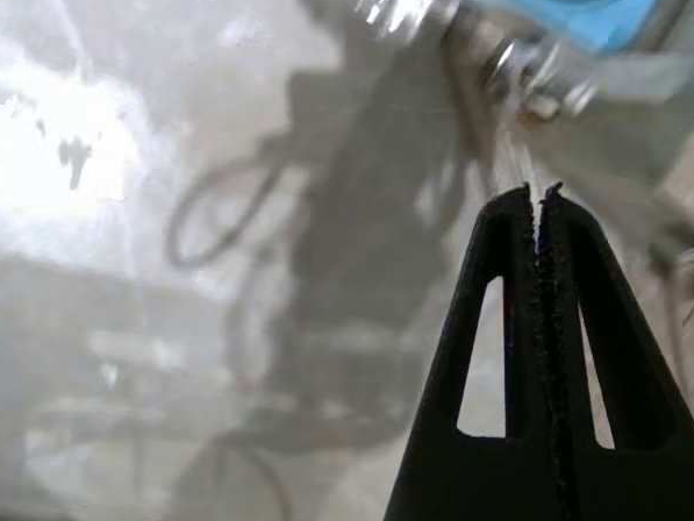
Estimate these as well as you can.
point (262, 184) observed depth	53 cm.
farther of point (588, 7) and point (187, 137)	Point (187, 137).
point (270, 229) z distance from camera	54 cm.
closest to lens, point (374, 308) or point (198, 45)	Point (198, 45).
measured depth of point (94, 371)	55 cm.
point (374, 308) / point (187, 137) distance	18 cm.
point (270, 229) to point (262, 184) dist	3 cm.
